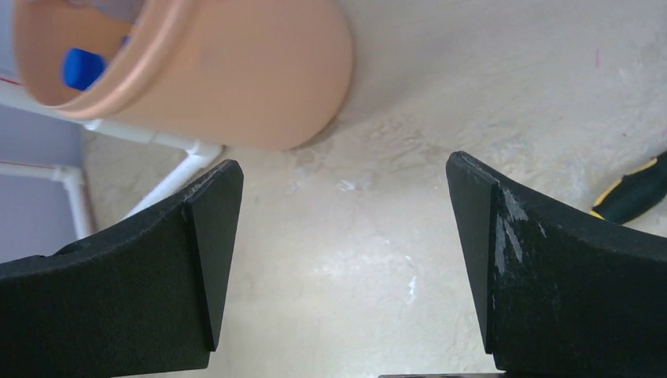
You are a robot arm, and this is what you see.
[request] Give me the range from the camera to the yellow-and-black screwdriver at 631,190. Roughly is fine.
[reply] 27 centimeters
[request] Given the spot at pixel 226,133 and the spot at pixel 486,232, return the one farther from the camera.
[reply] the spot at pixel 226,133
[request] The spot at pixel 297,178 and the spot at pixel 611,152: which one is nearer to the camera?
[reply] the spot at pixel 611,152
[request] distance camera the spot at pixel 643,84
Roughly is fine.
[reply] 30 centimeters
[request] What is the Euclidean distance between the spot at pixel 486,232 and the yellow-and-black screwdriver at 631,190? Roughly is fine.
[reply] 26 centimeters
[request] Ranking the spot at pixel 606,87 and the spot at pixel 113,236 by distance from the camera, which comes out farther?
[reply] the spot at pixel 606,87
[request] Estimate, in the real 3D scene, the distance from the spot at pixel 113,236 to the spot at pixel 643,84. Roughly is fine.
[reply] 40 centimeters
